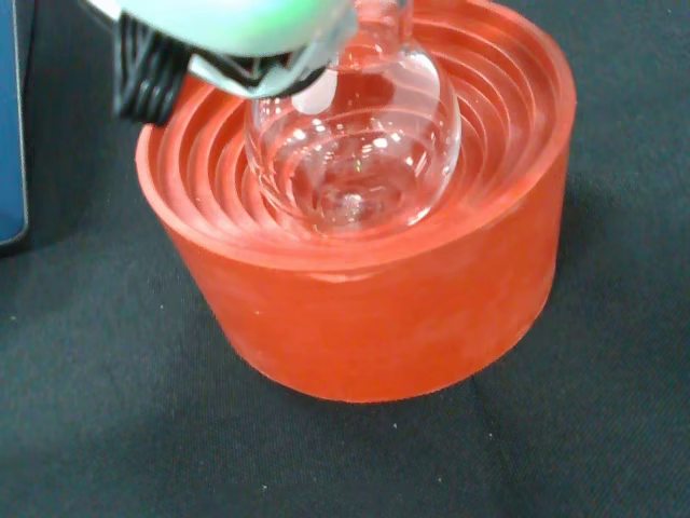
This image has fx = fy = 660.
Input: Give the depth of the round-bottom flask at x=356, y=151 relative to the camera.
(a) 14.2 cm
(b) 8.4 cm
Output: (a)
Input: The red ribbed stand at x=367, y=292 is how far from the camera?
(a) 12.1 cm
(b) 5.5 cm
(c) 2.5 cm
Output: (a)
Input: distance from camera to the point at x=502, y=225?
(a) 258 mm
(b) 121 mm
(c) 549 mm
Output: (b)
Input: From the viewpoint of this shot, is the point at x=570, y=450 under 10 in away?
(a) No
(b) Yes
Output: (b)
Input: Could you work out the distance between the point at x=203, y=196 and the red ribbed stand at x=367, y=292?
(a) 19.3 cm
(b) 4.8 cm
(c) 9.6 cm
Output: (b)
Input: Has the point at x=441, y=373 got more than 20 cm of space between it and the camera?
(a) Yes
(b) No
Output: (b)
